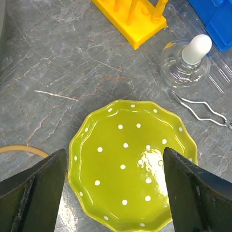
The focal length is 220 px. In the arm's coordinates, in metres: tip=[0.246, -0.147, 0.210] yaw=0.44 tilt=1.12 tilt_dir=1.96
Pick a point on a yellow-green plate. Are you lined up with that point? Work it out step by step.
Yellow-green plate: pixel (131, 163)
Going straight down, the gripper lands at: (104, 169)
Error right in the image ≈ 0.041 m
Error up in the image ≈ 0.009 m
Image right, in the arm's axes = (cos(yaw), sin(yaw)) = (cos(0.44), sin(0.44)) = (0.905, 0.426)
Image up, in the arm's axes = (-sin(yaw), cos(yaw)) = (-0.426, 0.905)
Move = error right × image right + error up × image up = 0.041 × (0.905, 0.426) + 0.009 × (-0.426, 0.905) = (0.033, 0.026) m
Goal = tip + move = (0.246, -0.147) + (0.033, 0.026) = (0.279, -0.121) m
Length of the move = √(0.033² + 0.026²) = 0.042 m
Lined up (within 0.02 m)? 0.042 ≥ 0.02, so no
